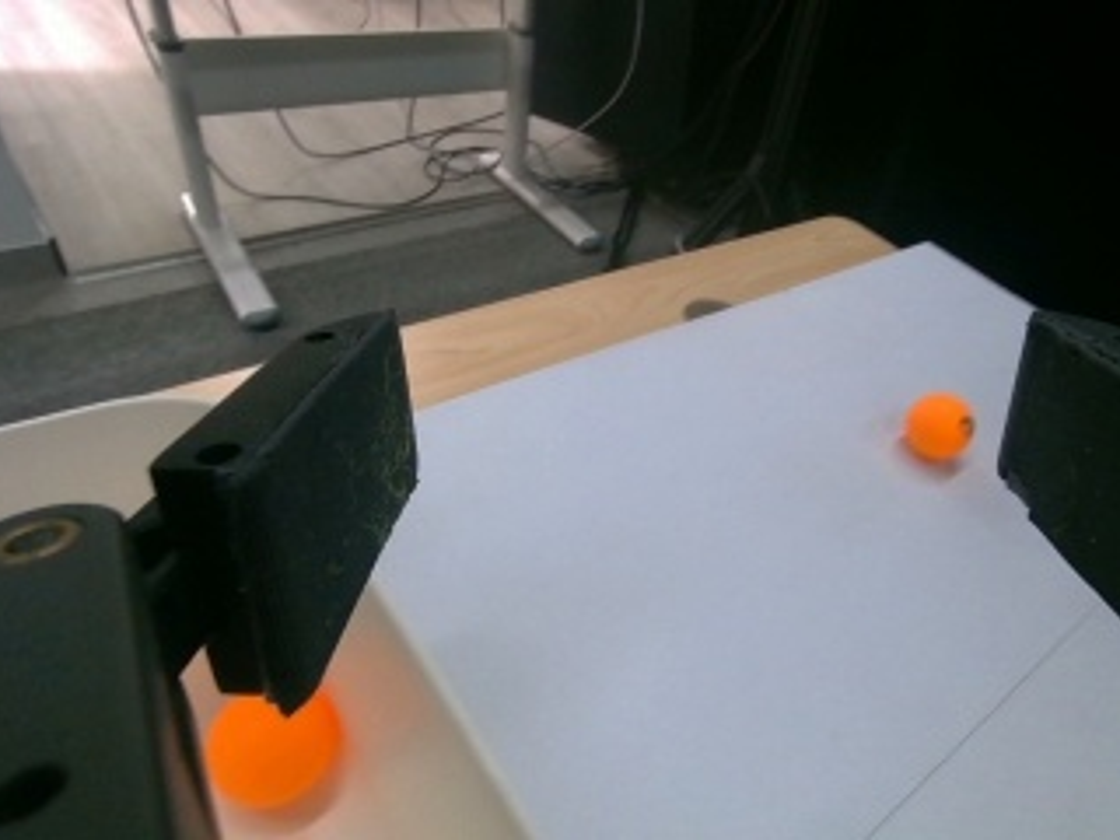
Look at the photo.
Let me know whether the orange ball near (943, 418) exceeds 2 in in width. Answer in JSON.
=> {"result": false}
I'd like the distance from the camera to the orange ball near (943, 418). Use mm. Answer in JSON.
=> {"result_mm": 445}
